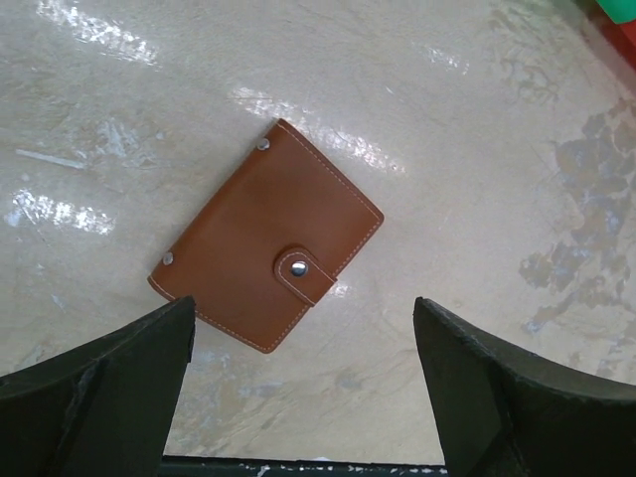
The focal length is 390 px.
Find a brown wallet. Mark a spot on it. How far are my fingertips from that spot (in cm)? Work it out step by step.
Where the fingertips would meet: at (302, 305), depth ≈ 14.8 cm
Brown wallet: at (270, 242), depth ≈ 19.8 cm
Forward = object depth - fingertip depth = 19.8 - 14.8 = 5.0 cm
Right of the fingertips ≈ -1.9 cm
Down from the fingertips ≈ -2.4 cm
Distance = √(forward² + right² + down²) = √(5.0² + (-1.9)² + (-2.4)²) = 5.9 cm
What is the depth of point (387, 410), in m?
0.287
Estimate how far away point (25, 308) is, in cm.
18.6
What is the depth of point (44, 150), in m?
0.169
